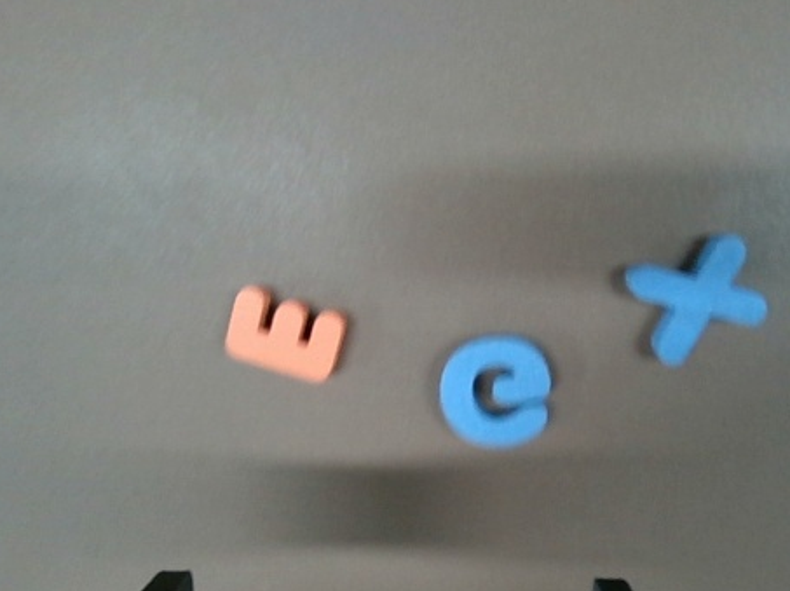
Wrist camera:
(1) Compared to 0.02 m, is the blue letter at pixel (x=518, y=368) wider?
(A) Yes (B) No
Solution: A
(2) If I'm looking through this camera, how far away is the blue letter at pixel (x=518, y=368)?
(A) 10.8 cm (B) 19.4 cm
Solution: B
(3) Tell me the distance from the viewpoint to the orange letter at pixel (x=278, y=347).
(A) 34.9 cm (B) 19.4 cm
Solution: B
